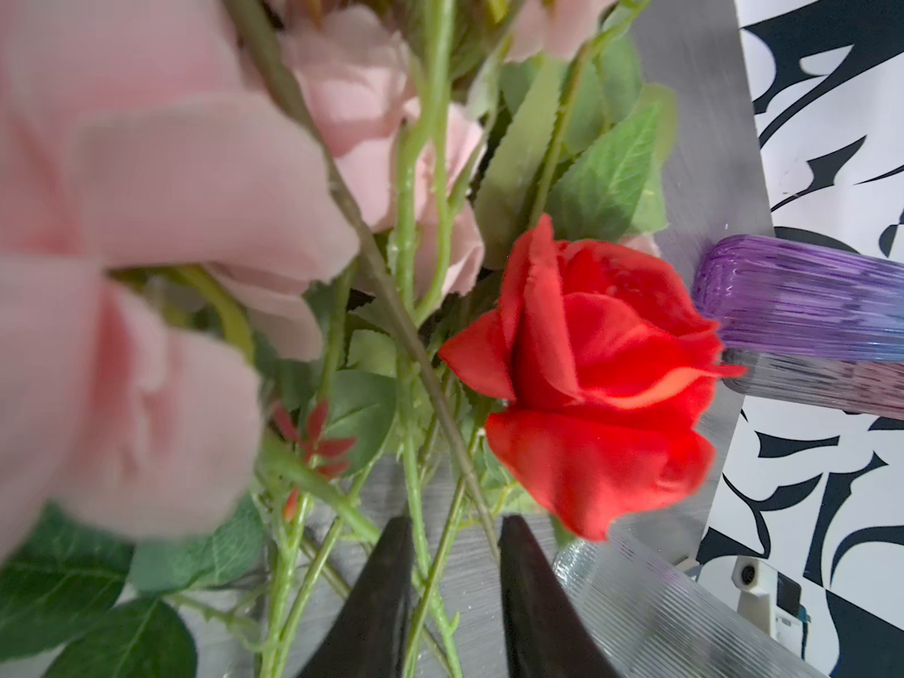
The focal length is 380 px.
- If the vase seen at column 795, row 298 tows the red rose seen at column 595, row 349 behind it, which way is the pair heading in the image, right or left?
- Right.
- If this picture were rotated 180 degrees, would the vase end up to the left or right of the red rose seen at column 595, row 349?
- Left.
